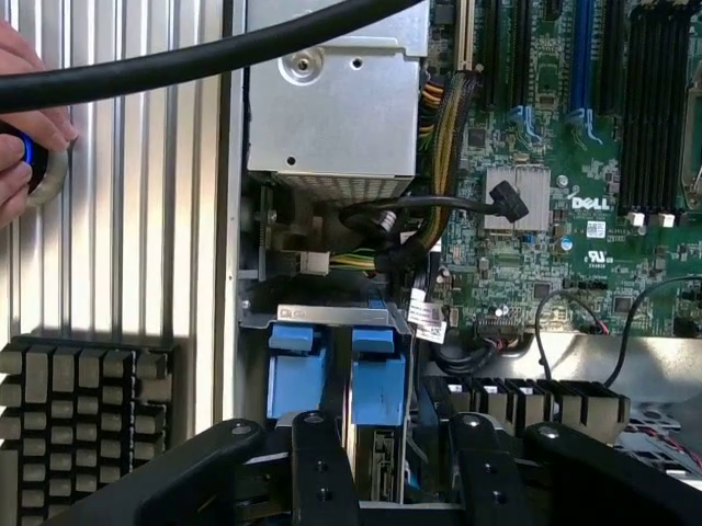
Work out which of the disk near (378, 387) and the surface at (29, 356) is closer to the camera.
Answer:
The disk near (378, 387).
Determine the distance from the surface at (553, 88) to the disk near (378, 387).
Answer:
25.3 centimetres.
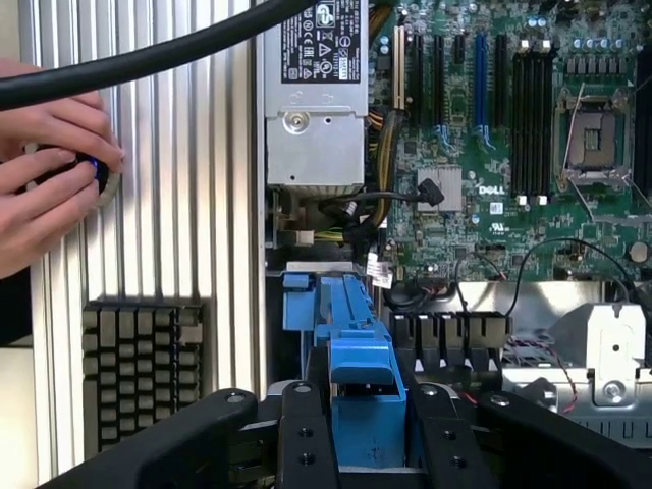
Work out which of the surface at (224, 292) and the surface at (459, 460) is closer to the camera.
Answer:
The surface at (459, 460).
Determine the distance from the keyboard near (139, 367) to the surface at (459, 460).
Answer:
39.9 centimetres.
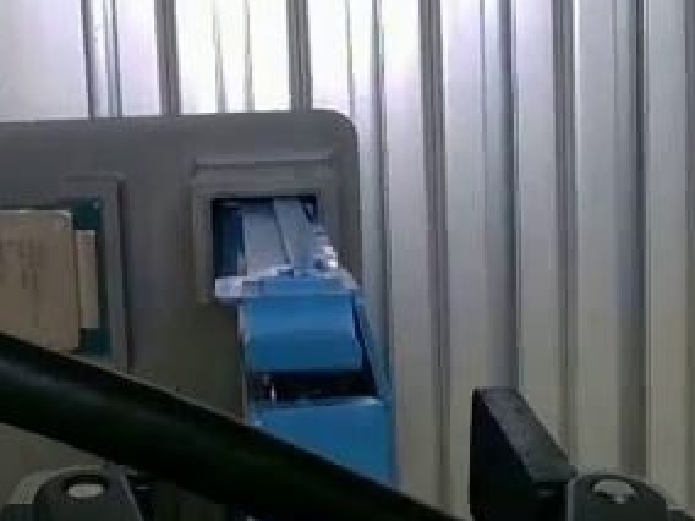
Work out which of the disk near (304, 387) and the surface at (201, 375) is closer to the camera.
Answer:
The disk near (304, 387).
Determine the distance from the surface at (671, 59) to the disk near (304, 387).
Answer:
20.6 centimetres.
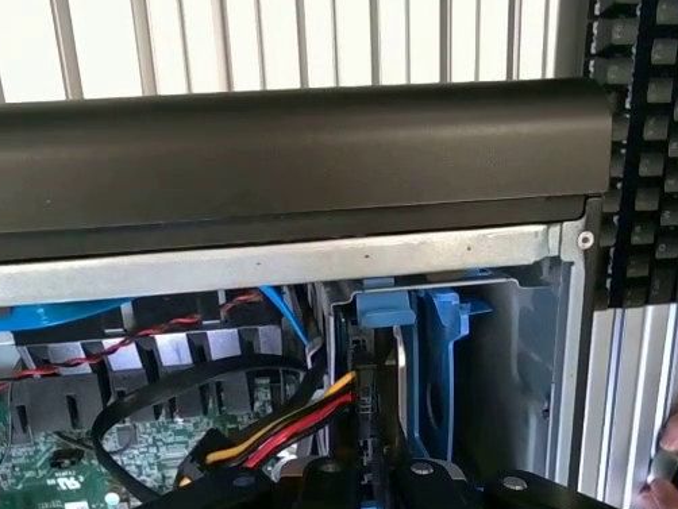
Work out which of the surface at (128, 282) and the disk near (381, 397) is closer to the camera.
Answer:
The surface at (128, 282).
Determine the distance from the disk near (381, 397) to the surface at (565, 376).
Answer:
5.7 centimetres.
